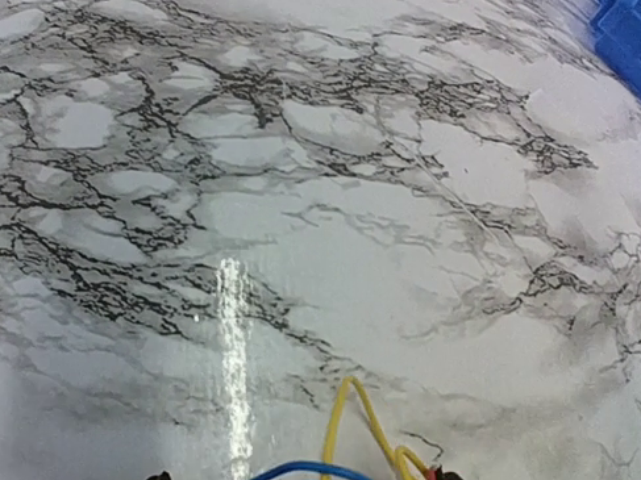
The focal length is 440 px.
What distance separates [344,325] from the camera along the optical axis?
0.128 m

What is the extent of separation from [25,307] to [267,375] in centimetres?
6.9

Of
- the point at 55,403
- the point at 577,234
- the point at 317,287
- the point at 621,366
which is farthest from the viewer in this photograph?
the point at 577,234

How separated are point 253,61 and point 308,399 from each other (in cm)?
12.8

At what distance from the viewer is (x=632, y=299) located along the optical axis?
183mm

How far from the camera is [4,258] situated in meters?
0.103

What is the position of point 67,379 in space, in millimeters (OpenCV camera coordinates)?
(-64, 35, 96)

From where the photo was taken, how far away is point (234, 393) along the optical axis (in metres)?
0.109

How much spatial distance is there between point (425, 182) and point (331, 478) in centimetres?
11.0

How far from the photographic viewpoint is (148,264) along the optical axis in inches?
4.61

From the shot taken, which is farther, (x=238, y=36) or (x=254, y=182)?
(x=238, y=36)

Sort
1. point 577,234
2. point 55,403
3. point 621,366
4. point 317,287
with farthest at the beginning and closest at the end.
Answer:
point 577,234, point 621,366, point 317,287, point 55,403

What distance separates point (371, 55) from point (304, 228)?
0.102m

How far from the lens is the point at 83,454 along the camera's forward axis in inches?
3.51

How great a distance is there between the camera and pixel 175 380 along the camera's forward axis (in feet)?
0.347

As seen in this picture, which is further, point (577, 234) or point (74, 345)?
point (577, 234)

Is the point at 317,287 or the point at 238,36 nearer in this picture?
the point at 317,287

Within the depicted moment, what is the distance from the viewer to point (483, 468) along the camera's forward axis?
12.1cm

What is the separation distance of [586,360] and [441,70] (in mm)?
150

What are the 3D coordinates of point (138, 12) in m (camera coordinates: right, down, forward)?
(-0.076, -0.099, 0.163)

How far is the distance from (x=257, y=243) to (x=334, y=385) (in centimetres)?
4.7

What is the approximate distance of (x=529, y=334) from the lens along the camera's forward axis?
150 millimetres

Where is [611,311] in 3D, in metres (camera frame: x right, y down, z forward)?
(0.134, 0.030, 0.173)
